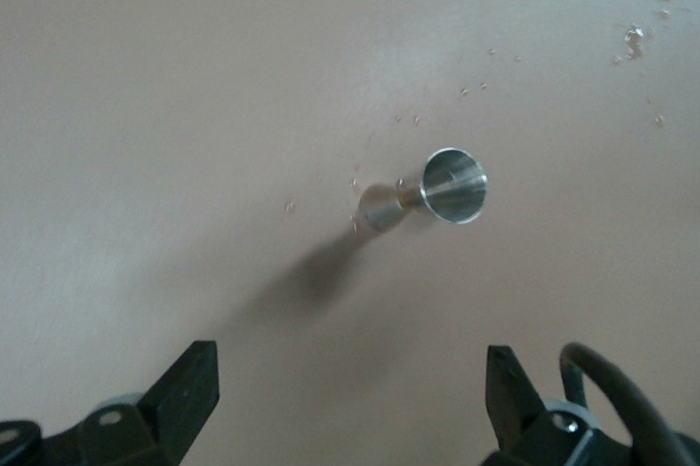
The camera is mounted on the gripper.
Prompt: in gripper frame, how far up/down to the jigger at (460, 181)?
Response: 59 millimeters up

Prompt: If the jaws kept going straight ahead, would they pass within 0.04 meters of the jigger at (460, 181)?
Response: No

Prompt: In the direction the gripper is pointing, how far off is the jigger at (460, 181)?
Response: 147 millimeters

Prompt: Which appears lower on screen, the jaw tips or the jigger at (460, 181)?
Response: The jaw tips

